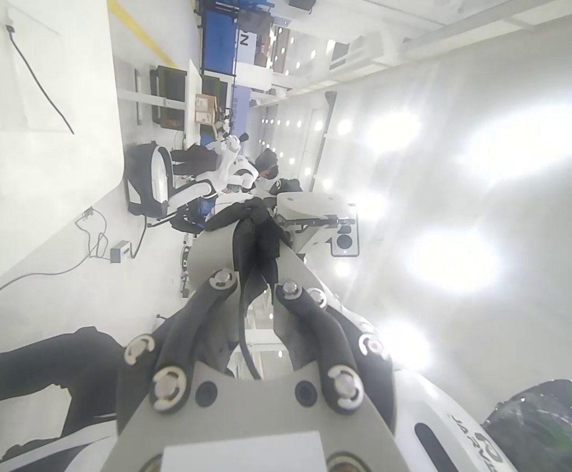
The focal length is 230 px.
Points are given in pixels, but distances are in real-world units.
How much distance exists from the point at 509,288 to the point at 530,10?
3.789m

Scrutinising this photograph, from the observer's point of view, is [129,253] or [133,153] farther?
[129,253]

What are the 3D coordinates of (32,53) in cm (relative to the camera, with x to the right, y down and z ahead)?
(-27.9, -20.0, 21.9)

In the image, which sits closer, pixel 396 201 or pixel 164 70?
pixel 164 70

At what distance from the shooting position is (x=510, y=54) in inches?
140.55

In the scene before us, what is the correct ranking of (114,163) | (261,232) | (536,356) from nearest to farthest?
(261,232) → (114,163) → (536,356)

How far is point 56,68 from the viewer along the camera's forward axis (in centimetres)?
25.7

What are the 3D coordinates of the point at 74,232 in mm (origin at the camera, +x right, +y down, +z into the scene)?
(-1294, -21, 1282)

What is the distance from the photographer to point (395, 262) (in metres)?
4.622

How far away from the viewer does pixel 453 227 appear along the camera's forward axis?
3.945 m

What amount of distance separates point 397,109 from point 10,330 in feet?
18.929

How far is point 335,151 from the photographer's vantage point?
5.725m

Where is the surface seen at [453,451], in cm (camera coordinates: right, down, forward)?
(21.7, 28.3, 34.1)

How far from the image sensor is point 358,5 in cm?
431.8

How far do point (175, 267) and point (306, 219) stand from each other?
457.2 centimetres

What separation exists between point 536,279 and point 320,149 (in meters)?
4.578

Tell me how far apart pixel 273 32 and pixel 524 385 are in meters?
7.348

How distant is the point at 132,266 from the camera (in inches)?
86.84

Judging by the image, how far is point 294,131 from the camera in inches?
259.95

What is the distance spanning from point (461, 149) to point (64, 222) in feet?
16.016

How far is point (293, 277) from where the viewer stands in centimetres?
9.8

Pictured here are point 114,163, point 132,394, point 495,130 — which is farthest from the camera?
point 495,130
